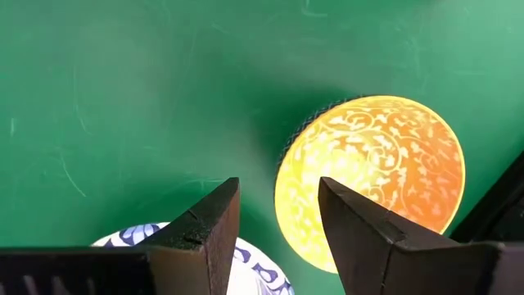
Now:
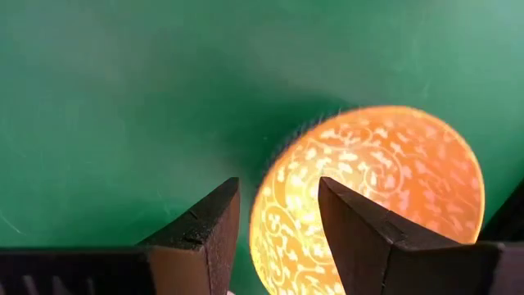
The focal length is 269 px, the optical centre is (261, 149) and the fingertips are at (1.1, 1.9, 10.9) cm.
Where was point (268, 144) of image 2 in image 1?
[288, 127]
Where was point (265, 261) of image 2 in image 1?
[286, 223]
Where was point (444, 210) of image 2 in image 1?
[434, 182]
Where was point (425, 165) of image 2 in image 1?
[418, 145]
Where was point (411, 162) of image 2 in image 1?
[407, 143]
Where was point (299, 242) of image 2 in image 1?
[312, 212]
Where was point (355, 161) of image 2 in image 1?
[360, 144]
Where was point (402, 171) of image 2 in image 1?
[400, 151]
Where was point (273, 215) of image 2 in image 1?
[291, 189]
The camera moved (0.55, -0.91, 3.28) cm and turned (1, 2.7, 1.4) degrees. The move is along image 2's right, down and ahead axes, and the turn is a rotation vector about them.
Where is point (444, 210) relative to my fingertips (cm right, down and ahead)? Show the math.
Match in image 1: (434, 182)
Lens distortion: small
Corrected for the turn = (434, 182) rotated by (-1, -2.7, -1.4) degrees = (418, 182)
Shift in y = 182 - 210 = -28 px
Pixels from centre = 182 - 149 = 33 px
Depth = (focal length * move down - pixels from centre * move ahead) / shift = (269 * (-0.91) - 33 * 3.28) / (-28) = (-244.79 - 108.24) / (-28) = -353.03 / (-28) = 12.6 cm
Right of the camera = (x - centre x) * depth / focal length = (444 - 261) * 12.6 / 269 = 8.6 cm
Down from the camera = (y - centre y) * depth / focal length = (210 - 149) * 12.6 / 269 = 2.9 cm
From the fingertips = (right, down, depth) - fingertips = (8.6, 2.9, 12.6) - (1.1, 1.9, 10.9) = (7.5, 1.0, 1.7) cm
Between the fingers? no
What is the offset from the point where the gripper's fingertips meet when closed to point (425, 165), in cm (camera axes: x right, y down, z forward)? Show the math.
Match in image 1: (418, 145)
Lens distortion: small
Corrected for the turn = (418, 145) rotated by (-1, -2.7, -1.4) degrees = (401, 146)
Shift in x = 401 - 425 = -24 px
Pixels from centre = 401 - 261 = 140 px
Depth = (focal length * move right - pixels from centre * move ahead) / shift = (269 * 0.55 - 140 * 3.28) / (-24) = (147.95 - 459.2) / (-24) = -311.25 / (-24) = 13.0 cm
Right of the camera = (x - centre x) * depth / focal length = (425 - 261) * 13.0 / 269 = 7.9 cm
Down from the camera = (y - centre y) * depth / focal length = (165 - 149) * 13.0 / 269 = 0.8 cm
From the fingertips = (right, down, depth) - fingertips = (7.9, 0.8, 13.0) - (1.1, 1.9, 10.9) = (6.8, -1.1, 2.1) cm
Between the fingers? no
